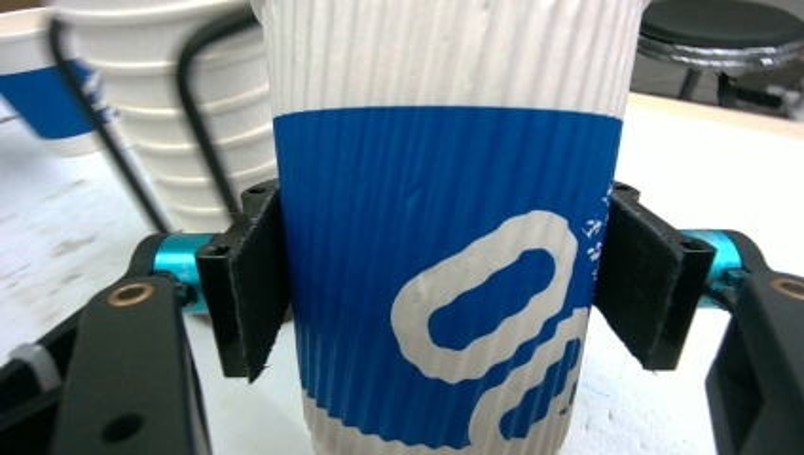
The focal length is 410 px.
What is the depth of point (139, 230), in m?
0.251
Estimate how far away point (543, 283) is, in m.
0.070
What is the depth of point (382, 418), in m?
0.076
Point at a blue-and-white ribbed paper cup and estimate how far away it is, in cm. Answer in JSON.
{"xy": [448, 101], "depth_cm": 5.9}
